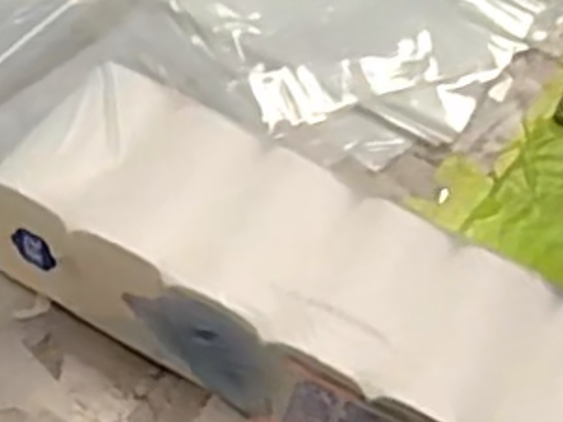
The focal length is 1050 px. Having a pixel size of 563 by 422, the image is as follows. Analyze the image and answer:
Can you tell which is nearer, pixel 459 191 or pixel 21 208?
pixel 21 208

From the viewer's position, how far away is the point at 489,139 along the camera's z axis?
0.808 metres

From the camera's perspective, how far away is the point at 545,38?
0.894 metres

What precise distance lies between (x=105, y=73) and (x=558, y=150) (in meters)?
0.350

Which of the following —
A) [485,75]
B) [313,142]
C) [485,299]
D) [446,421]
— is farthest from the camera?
[485,75]

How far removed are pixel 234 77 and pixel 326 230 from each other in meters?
0.230

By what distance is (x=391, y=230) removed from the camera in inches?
24.67

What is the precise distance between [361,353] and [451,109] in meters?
0.314

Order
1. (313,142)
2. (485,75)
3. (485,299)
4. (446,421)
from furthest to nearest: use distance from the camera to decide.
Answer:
(485,75)
(313,142)
(485,299)
(446,421)

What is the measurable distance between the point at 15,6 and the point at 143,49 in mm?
103

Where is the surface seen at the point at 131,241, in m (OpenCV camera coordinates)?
(-0.084, 0.017, 0.588)

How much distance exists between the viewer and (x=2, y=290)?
0.661 meters

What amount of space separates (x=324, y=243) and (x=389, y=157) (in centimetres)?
18.2

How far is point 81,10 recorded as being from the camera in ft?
2.675

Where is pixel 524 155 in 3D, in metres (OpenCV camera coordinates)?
(0.179, -0.040, 0.797)

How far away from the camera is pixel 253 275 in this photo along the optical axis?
1.925 feet

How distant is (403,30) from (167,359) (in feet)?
1.190

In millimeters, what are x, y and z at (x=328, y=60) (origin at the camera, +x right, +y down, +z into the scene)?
(36, -117, 830)

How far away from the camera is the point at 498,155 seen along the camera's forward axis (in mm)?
797

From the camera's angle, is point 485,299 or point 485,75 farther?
point 485,75

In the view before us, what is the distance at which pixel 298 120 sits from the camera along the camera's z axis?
795mm

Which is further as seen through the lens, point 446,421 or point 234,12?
point 234,12

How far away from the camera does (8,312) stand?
653mm
